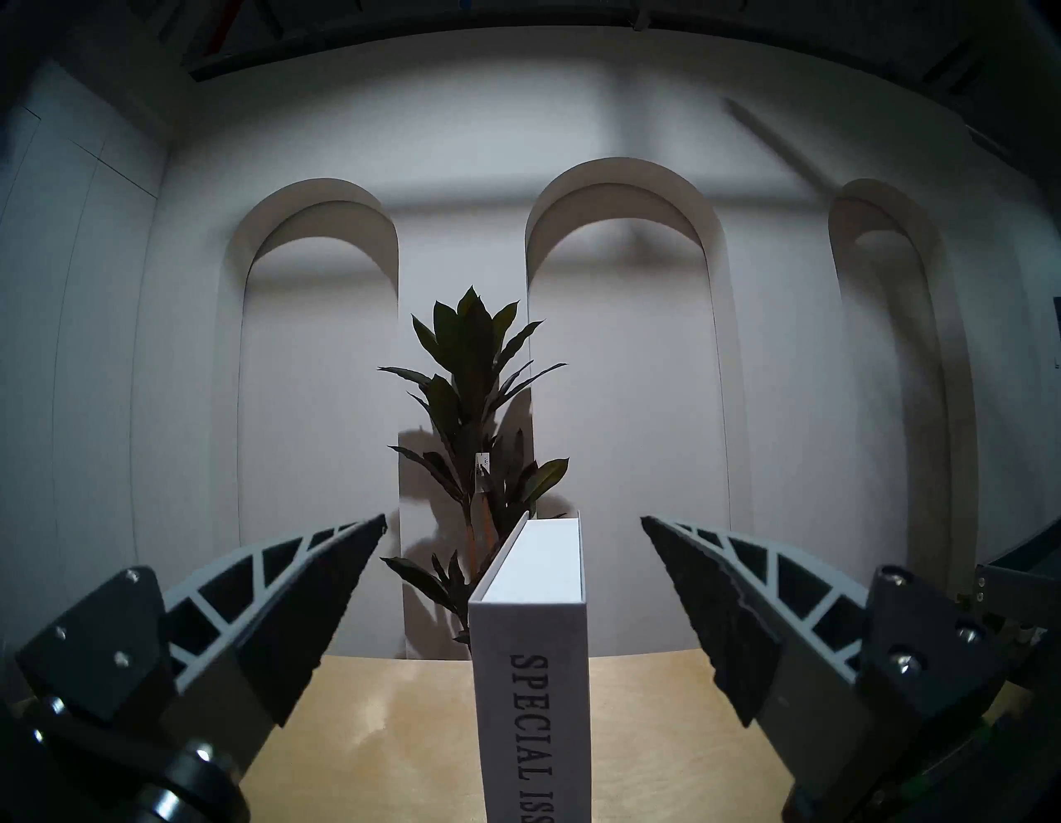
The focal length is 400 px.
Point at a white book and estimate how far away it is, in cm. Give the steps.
Location: (528, 604)
Opposite edges: (473, 671), (588, 668)
Size in the image = sqrt((588 - 473)**2 + (671 - 668)**2) = 115 px
Physical size ~ 3.9 cm
Depth = focal length * physical size / size in the image = 400 * 3.9 / 115 = 13.6 cm
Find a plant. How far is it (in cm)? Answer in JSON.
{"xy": [466, 344], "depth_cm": 116.5}
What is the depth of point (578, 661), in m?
0.127
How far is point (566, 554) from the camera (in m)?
0.190
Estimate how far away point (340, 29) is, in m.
1.604
